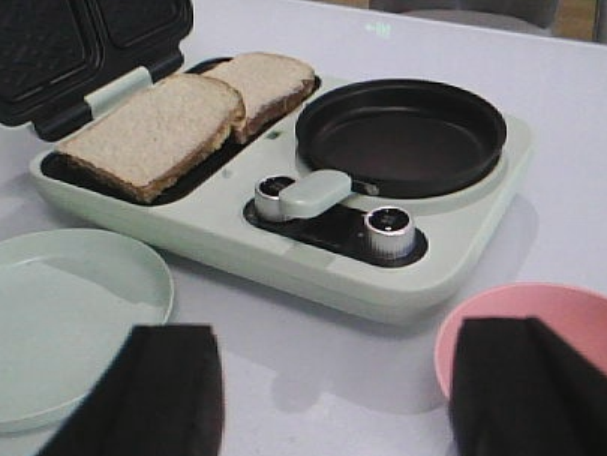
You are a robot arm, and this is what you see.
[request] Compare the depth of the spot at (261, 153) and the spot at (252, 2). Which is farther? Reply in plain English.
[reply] The farther one is the spot at (252, 2).
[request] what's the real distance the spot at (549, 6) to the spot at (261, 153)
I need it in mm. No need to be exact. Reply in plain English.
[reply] About 1299 millimetres apart.
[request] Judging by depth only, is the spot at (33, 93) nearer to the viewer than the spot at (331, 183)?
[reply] No.
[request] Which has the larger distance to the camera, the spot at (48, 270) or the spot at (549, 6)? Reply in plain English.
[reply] The spot at (549, 6) is the more distant one.
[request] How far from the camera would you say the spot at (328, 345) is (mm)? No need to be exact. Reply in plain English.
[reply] Looks like 493 millimetres.
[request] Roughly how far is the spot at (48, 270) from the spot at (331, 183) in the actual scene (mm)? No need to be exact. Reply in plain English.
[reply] My estimate is 234 millimetres.
